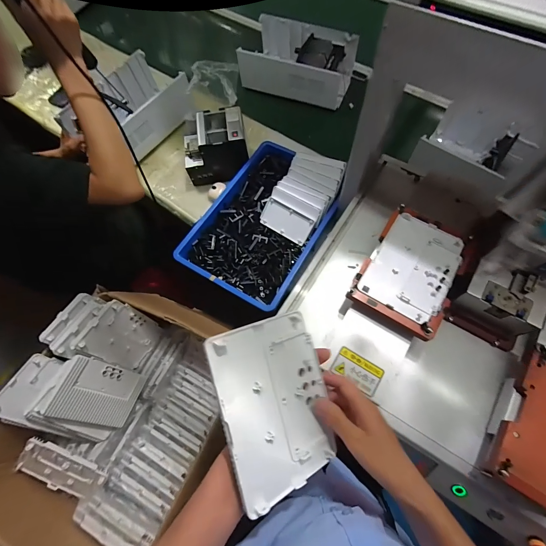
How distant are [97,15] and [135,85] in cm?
59.4

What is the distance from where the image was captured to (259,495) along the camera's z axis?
280 mm

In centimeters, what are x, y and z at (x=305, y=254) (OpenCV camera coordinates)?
(7.8, -4.2, 66.7)

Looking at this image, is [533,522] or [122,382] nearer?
[533,522]

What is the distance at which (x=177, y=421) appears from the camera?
71.6 cm

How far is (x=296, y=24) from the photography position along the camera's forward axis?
0.96 metres

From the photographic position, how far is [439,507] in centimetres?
28.2

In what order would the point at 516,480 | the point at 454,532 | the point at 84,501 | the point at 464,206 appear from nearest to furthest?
the point at 454,532 < the point at 516,480 < the point at 464,206 < the point at 84,501

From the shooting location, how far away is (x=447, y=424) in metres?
0.45

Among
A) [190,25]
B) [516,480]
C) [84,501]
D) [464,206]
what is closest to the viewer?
[516,480]

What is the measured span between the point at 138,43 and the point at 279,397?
1.69 metres

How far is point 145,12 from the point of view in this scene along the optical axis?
1.29m

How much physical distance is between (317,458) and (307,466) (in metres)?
0.01

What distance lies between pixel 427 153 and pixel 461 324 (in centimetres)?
46.7

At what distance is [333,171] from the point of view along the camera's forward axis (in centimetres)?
73.2

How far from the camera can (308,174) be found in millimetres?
740

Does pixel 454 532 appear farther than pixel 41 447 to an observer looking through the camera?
No

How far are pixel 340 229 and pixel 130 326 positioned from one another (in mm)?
564

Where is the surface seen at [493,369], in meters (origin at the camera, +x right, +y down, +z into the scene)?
(0.408, 0.179, 0.499)

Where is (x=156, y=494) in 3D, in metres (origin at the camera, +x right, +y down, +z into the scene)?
(-0.262, 0.505, 0.626)

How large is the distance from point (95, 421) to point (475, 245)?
2.903 ft

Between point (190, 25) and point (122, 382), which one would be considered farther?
point (190, 25)

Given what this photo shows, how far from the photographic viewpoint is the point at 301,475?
308 mm
